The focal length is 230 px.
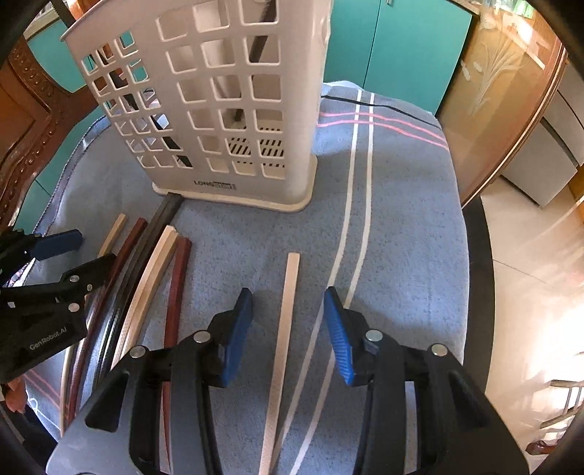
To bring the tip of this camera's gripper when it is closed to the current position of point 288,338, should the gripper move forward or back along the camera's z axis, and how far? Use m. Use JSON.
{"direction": "back", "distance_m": 0.019}

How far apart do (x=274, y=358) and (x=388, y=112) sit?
0.744ft

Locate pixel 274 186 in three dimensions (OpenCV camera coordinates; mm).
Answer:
(-9, -31, 135)

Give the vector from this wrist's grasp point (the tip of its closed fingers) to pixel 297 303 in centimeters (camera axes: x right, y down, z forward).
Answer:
(0.4, -0.1, -0.9)

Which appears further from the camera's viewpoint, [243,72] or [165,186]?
[165,186]

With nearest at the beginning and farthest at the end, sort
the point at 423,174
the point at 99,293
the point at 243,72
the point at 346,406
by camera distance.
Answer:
the point at 243,72, the point at 346,406, the point at 99,293, the point at 423,174

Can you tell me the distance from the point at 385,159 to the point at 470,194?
2.384 feet

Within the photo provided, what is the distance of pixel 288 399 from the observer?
9.5cm

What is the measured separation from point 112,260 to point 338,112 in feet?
0.75

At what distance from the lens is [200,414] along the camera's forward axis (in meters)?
0.04

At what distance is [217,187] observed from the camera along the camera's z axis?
0.482 ft

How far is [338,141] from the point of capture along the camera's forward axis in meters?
0.17

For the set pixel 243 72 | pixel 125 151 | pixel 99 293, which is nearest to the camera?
pixel 243 72

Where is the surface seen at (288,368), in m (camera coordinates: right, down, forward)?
(0.000, 0.068, 0.103)

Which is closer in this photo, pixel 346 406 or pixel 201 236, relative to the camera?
pixel 346 406

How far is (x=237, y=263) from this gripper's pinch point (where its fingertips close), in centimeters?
3.8

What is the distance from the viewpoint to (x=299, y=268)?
12.9 centimetres

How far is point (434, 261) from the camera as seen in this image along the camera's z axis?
0.397 feet

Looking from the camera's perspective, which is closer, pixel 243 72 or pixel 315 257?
pixel 243 72

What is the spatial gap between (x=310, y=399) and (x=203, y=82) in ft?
0.52

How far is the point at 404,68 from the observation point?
750mm

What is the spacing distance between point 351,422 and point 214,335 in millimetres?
85

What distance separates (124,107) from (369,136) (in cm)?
18.3

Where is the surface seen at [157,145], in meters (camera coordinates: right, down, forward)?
(-0.083, -0.059, 0.116)

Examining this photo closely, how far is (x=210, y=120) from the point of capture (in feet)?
0.32

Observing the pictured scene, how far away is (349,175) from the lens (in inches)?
6.09

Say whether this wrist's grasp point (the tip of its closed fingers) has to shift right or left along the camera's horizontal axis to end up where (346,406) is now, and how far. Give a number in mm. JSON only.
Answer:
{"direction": "right", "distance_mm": 29}
